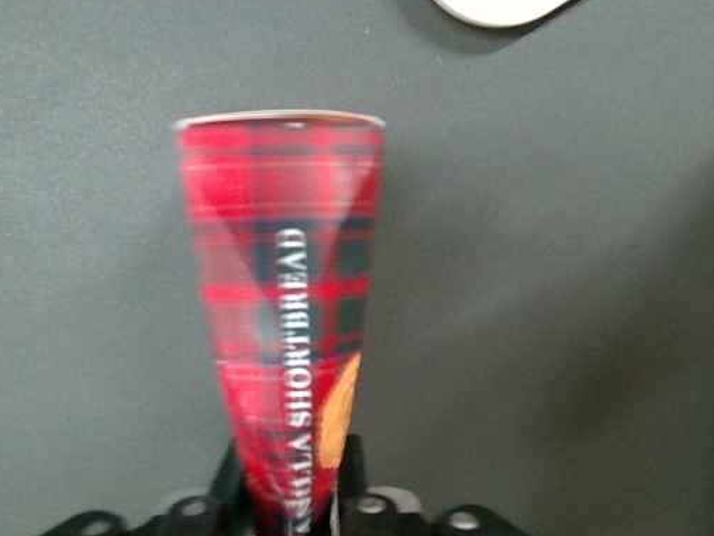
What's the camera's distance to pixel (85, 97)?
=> approximately 7.6 inches
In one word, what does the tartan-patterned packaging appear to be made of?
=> Cardboard.
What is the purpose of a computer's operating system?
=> An operating system manages the computer's hardware and provides services that allow programs to run.
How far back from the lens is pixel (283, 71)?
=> approximately 8.0 inches
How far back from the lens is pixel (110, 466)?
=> approximately 8.6 inches
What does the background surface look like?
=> It is a plain, dark grey surface with some soft shadows across it.
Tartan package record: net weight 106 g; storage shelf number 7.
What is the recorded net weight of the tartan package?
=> 106 g
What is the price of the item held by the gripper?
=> The price cannot be determined from the photo.
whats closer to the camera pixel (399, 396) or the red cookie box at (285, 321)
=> the red cookie box at (285, 321)
